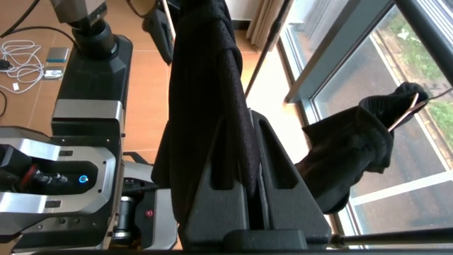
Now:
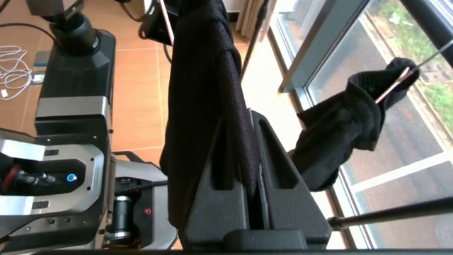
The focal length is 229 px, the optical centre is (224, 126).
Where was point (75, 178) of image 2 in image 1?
[87, 179]
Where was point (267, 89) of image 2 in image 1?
[274, 99]
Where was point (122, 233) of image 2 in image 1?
[122, 233]
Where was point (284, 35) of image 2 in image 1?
[293, 45]
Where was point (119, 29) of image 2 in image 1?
[131, 30]
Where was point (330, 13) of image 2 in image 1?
[342, 29]
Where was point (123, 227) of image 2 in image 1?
[124, 228]
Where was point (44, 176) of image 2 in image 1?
[58, 176]
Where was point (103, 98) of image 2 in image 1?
[118, 102]
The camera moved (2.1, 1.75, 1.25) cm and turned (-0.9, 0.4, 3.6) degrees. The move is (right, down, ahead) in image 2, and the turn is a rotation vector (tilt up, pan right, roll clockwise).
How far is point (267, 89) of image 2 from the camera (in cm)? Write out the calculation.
Same point in image 1: (274, 99)
Lens distortion: small
With the camera's turn undone = (274, 99) rotated by (0.9, -0.4, -3.6) degrees = (271, 92)
Parallax in x = 271 - 267 = 4 px, too small to triangulate
Depth by eye ~ 164.2 cm
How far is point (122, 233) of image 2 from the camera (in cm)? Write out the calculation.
Same point in image 1: (122, 233)
Lens distortion: small
With the camera's turn undone = (122, 233) rotated by (0.9, -0.4, -3.6) degrees = (128, 235)
Parallax in x = 128 - 122 = 6 px, too small to triangulate
Depth by eye ~ 99.7 cm
